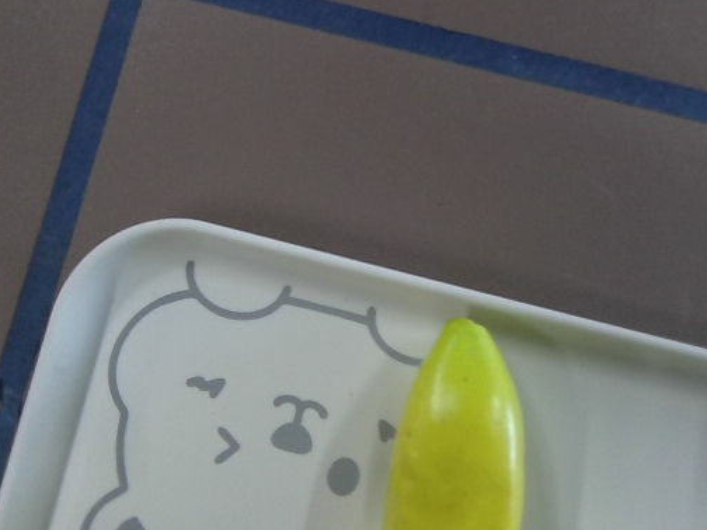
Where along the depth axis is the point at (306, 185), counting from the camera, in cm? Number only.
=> 19.5
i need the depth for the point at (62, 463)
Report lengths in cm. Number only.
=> 18.9
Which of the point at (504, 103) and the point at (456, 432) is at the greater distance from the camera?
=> point at (504, 103)
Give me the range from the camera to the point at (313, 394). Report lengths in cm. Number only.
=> 18.9
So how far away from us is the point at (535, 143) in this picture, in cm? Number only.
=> 19.3
